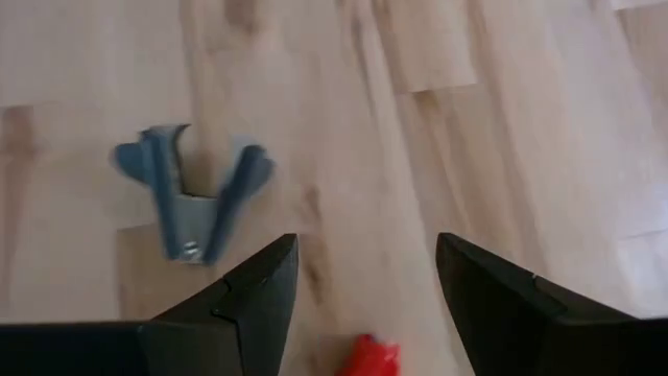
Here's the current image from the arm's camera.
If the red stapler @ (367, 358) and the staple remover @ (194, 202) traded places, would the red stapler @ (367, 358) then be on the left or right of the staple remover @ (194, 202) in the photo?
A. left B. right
A
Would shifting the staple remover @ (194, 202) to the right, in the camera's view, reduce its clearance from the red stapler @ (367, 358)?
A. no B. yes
B
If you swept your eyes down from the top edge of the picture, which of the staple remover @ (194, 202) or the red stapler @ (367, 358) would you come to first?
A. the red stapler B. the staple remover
B
